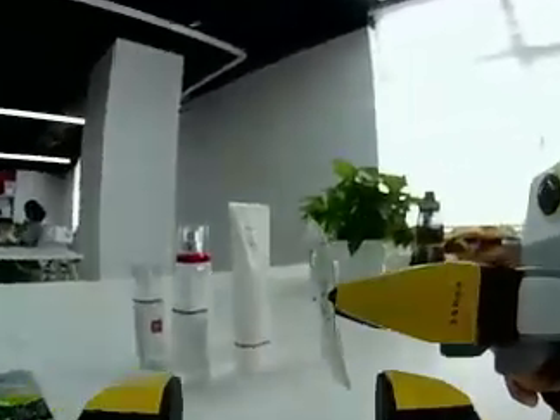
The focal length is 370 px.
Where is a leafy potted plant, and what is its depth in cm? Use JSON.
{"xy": [362, 211], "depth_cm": 98.4}
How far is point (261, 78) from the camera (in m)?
3.360
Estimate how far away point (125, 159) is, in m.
2.757
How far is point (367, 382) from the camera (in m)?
0.343
